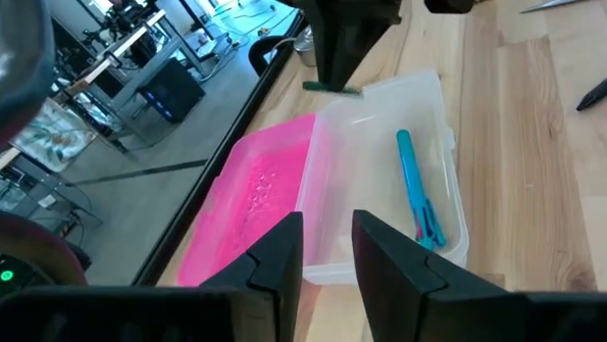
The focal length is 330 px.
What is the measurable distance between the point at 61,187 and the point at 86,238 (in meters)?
0.491

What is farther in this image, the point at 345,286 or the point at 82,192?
the point at 82,192

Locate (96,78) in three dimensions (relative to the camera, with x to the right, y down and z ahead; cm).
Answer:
(-184.2, -82.6, 289.0)

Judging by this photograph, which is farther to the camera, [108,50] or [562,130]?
[108,50]

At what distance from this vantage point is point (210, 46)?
154.64 inches

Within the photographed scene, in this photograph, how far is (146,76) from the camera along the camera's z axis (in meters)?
3.045

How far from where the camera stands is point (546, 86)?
11.44 inches

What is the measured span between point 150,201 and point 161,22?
82.77 inches

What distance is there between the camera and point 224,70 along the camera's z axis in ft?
12.102

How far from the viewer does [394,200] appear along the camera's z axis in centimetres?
28.9

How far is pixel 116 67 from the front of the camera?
2.952m

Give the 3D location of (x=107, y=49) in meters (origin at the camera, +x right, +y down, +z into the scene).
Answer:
(-1.852, -1.148, 3.072)

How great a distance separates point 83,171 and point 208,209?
160.62 inches

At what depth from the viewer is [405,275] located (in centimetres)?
6.5

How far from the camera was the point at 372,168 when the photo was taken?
0.327m

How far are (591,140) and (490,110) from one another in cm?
8.2

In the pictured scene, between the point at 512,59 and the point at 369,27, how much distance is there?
16.7 centimetres

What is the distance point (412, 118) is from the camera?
1.136ft

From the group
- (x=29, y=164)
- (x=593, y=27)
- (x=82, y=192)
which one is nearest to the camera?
(x=593, y=27)

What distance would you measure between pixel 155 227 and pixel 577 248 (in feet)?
7.634

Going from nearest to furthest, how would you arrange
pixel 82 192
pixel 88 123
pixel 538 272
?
pixel 538 272, pixel 82 192, pixel 88 123

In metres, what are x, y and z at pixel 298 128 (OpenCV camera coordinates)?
(-0.006, -0.053, 0.409)

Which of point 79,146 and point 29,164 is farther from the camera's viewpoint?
point 79,146
